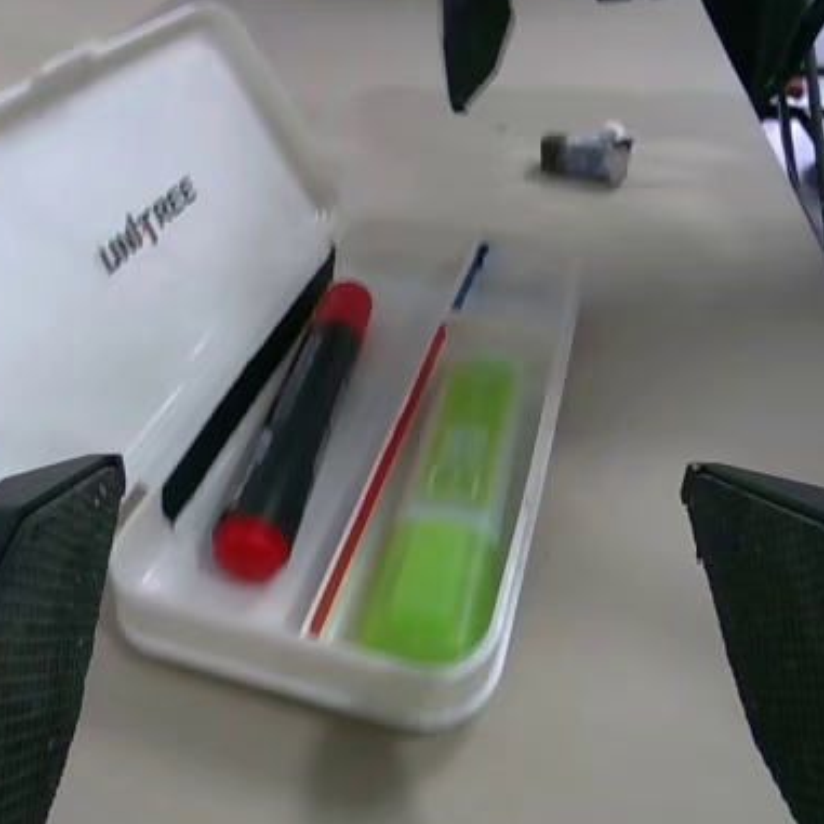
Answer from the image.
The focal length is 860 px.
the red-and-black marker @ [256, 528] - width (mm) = 18
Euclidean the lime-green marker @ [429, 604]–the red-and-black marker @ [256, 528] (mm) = 45
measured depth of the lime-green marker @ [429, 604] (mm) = 195
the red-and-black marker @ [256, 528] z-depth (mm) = 207
